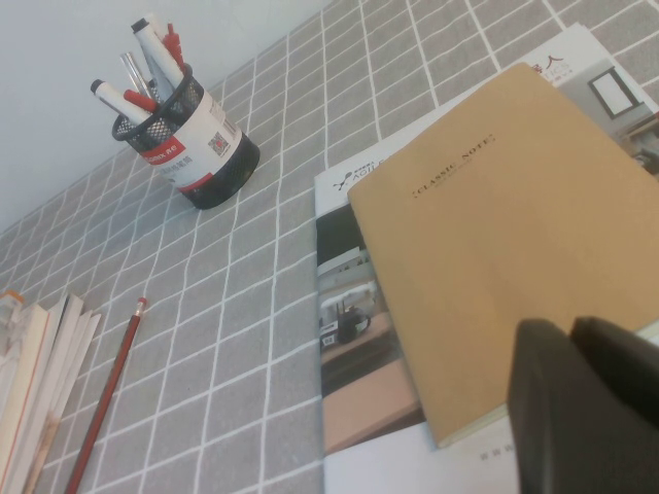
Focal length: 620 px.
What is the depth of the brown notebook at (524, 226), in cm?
29.7
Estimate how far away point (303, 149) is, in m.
0.535
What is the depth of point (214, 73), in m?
0.747
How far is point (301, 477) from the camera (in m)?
0.314
